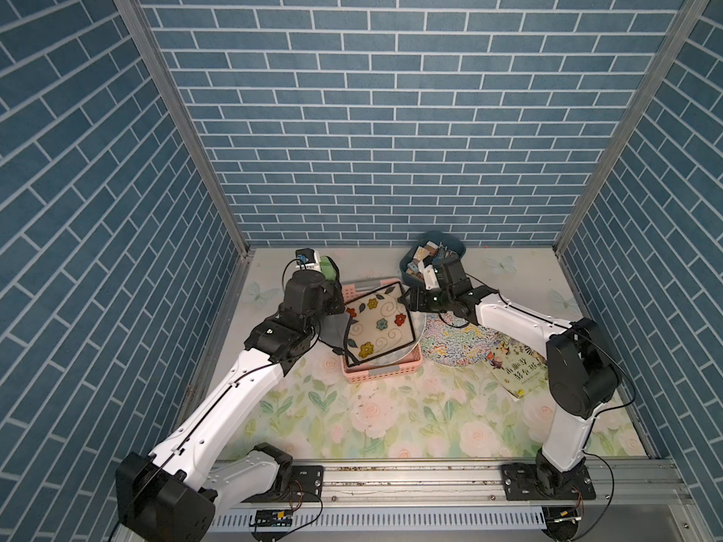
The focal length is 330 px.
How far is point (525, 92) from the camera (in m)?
0.852
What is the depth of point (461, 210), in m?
1.141
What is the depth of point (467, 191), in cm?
108.6
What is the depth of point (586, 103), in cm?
87.9
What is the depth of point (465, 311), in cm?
69.1
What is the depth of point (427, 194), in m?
1.086
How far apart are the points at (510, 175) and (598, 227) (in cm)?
33.0
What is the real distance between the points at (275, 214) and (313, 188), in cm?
18.3
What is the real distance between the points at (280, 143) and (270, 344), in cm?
66.6
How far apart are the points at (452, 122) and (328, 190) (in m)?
0.431
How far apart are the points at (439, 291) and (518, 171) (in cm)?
50.7
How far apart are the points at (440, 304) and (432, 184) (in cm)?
45.1
